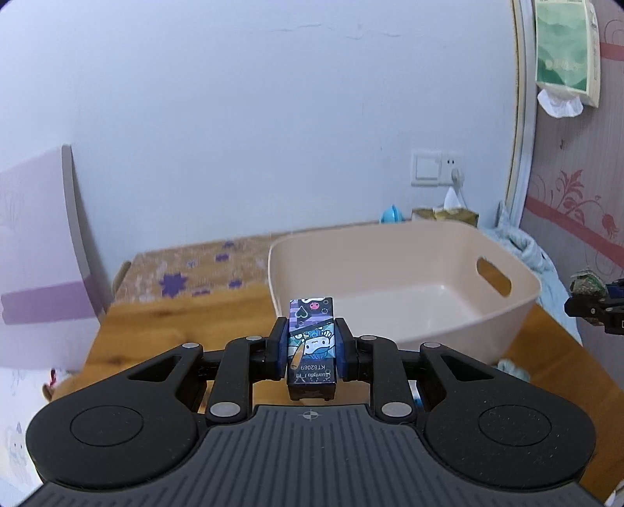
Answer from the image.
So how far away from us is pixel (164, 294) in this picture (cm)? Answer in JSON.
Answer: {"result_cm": 46.7}
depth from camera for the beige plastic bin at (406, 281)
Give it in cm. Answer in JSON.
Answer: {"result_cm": 44.2}
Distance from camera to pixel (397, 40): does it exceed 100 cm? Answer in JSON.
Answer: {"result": false}
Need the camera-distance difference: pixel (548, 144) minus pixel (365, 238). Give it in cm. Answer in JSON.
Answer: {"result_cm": 19.4}
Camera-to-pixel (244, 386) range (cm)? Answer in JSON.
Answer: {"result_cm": 7.1}
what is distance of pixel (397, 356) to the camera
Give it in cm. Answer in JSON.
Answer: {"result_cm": 8.8}
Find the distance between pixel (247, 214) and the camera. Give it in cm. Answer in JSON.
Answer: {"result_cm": 63.1}
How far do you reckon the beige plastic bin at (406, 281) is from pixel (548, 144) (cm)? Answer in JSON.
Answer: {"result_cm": 67.3}
